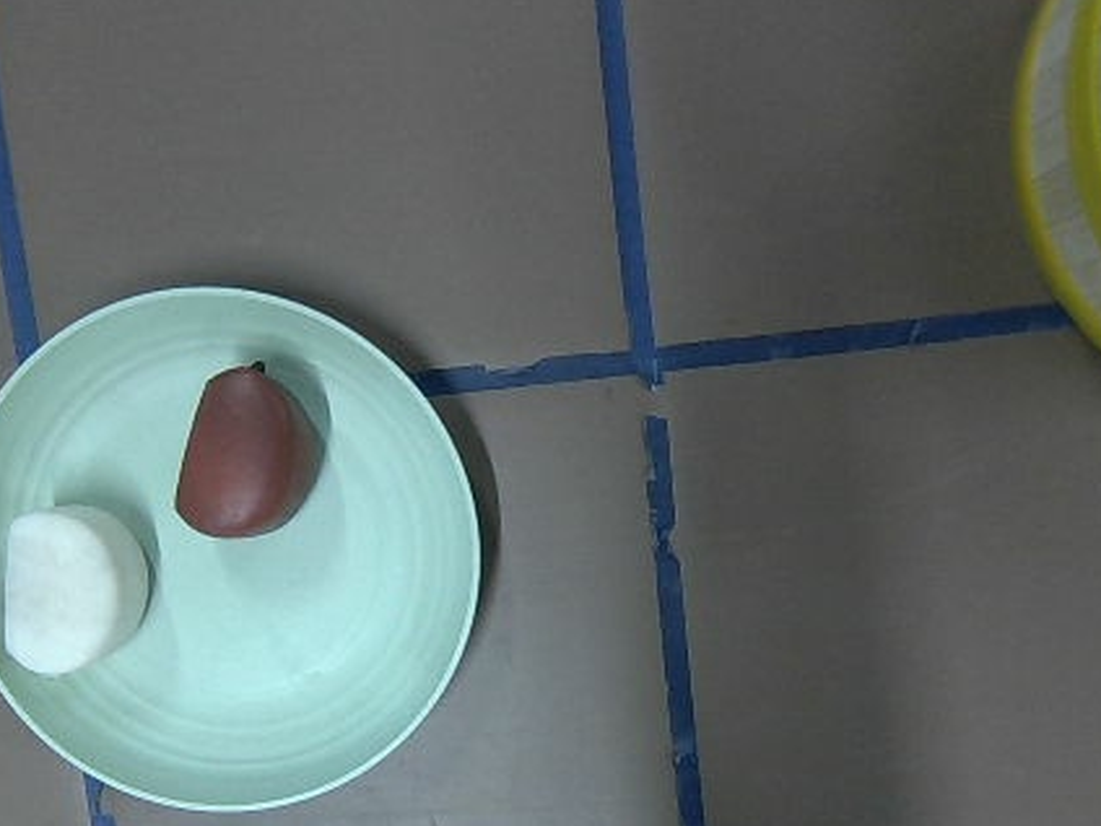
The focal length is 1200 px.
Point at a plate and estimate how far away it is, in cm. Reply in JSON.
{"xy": [297, 650], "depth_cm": 48.3}
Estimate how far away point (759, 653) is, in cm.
48.5
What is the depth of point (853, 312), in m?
0.468
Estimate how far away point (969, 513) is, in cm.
47.7
